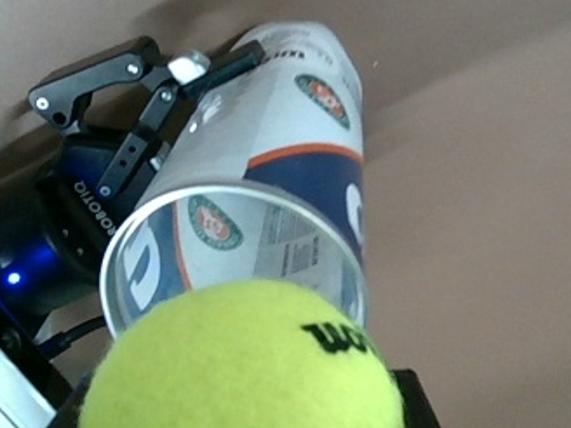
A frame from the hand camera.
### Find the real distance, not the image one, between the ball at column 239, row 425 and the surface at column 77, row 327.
26.0cm

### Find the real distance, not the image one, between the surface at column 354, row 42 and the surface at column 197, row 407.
27.7cm

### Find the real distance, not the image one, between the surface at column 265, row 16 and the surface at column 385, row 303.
21.3cm

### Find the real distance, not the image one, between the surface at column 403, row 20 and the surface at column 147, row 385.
27.7cm

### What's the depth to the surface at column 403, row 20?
34.8cm

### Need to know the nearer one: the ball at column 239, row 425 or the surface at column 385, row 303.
The ball at column 239, row 425

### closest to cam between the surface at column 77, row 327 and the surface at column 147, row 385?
The surface at column 147, row 385

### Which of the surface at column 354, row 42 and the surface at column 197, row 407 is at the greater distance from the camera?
The surface at column 354, row 42

